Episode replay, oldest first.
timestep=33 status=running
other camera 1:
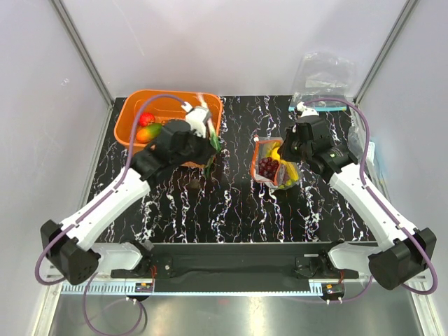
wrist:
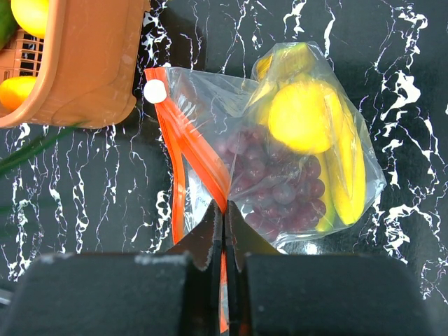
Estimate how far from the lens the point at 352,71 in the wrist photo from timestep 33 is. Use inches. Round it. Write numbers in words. Thirteen inches.
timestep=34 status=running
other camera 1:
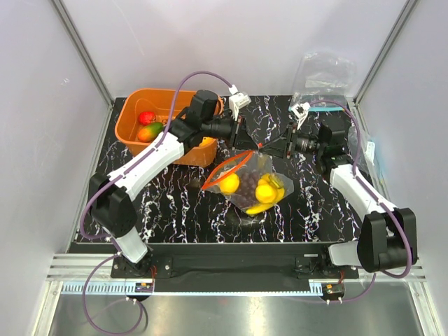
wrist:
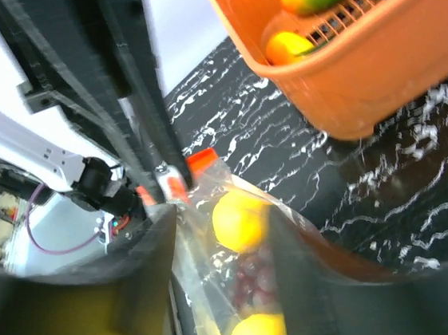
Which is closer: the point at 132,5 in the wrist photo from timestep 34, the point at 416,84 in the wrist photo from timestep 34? The point at 132,5 in the wrist photo from timestep 34.
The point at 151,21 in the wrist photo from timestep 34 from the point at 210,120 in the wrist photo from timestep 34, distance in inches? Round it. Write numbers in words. Twelve inches.
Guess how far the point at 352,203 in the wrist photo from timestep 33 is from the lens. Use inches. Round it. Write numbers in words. Ten inches.
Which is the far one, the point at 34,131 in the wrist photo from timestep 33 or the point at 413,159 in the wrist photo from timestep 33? The point at 34,131 in the wrist photo from timestep 33.
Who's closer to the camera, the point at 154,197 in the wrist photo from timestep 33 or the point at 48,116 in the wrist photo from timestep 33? The point at 48,116 in the wrist photo from timestep 33.
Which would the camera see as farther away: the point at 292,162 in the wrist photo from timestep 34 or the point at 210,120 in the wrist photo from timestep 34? The point at 210,120 in the wrist photo from timestep 34.
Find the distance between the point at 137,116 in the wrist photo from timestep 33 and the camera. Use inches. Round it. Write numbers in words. Seventeen inches.
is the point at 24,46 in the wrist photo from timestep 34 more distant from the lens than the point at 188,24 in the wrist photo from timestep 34 No.
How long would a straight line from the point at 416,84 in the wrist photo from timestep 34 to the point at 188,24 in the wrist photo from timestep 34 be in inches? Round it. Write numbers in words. Twenty-two inches.
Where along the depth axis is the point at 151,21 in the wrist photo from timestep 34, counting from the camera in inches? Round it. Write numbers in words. Twenty-eight inches.
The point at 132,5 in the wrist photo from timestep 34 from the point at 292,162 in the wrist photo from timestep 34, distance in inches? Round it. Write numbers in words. Fourteen inches.
